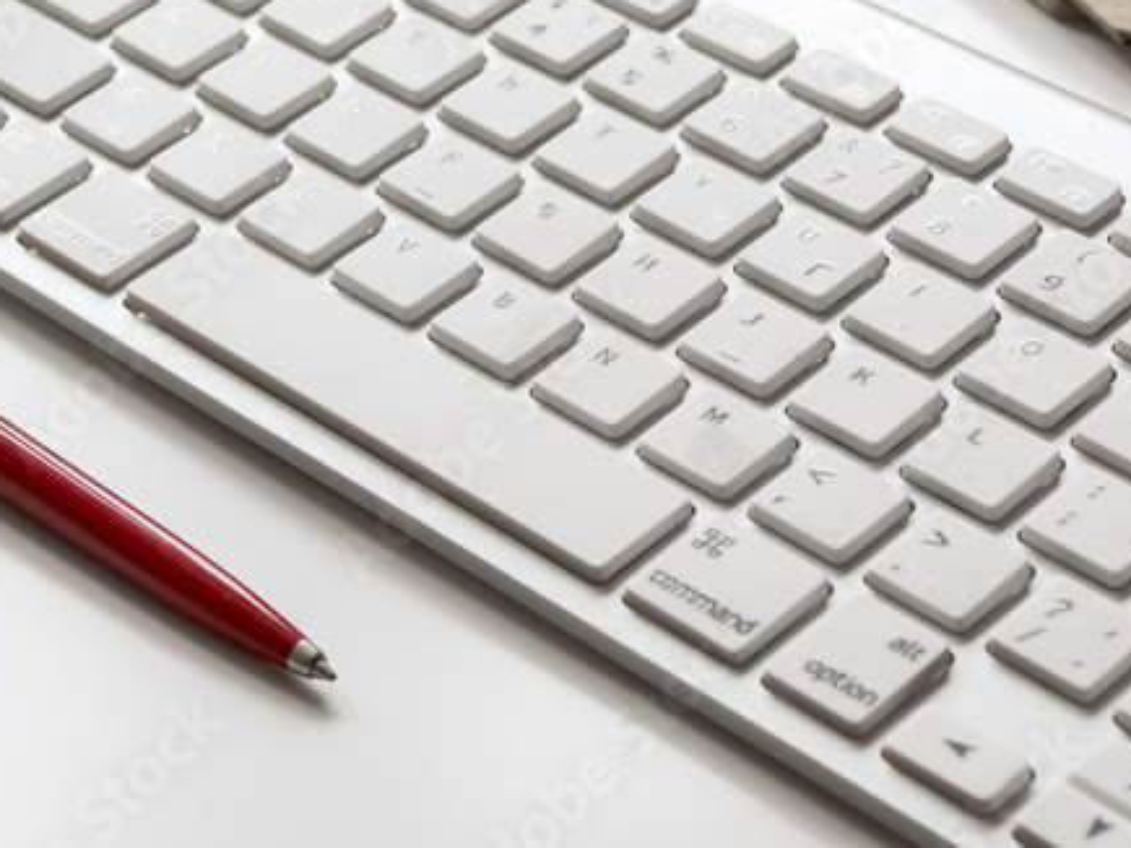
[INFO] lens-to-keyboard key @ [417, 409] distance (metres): 0.58
